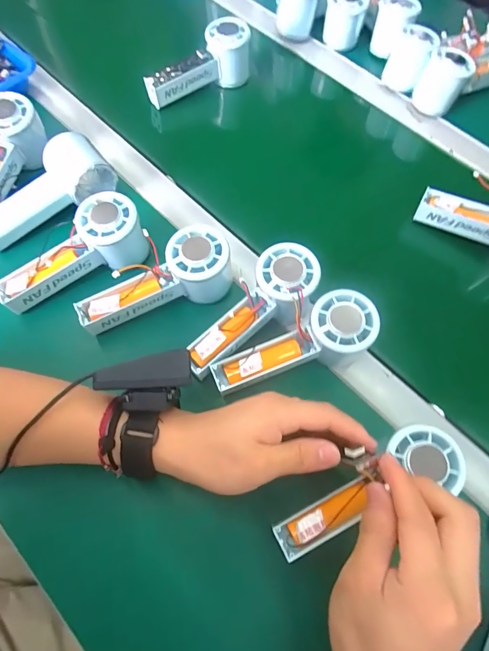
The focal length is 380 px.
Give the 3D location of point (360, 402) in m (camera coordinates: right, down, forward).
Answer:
(0.107, 0.073, 0.351)

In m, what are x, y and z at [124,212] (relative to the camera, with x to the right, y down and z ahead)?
(-0.114, -0.106, 0.372)

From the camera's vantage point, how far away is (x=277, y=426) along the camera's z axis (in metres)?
0.264

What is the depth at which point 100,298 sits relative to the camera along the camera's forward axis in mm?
356

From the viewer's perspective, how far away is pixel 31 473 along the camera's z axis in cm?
32.2

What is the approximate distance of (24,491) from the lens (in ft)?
1.036

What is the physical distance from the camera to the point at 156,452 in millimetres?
272

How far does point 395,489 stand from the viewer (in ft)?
0.763

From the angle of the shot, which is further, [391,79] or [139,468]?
[391,79]

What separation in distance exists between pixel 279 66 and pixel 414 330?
54.9cm

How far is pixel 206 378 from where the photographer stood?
35.9cm

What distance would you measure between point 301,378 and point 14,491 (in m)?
0.267

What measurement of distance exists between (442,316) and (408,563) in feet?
2.037

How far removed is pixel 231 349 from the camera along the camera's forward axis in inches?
13.66

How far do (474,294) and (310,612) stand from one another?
1.385 feet

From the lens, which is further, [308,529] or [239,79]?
[239,79]

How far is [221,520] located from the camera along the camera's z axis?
12.13 inches

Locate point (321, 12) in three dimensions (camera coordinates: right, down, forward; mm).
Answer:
(120, -485, 623)

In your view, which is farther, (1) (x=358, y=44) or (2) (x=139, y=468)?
(1) (x=358, y=44)

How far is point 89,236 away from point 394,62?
501 mm

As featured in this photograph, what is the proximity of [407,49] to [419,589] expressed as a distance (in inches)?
24.84

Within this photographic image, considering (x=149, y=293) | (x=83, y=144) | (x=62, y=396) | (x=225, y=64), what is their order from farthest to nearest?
(x=225, y=64) > (x=83, y=144) > (x=149, y=293) > (x=62, y=396)

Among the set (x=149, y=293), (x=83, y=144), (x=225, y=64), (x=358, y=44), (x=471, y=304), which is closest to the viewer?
(x=149, y=293)
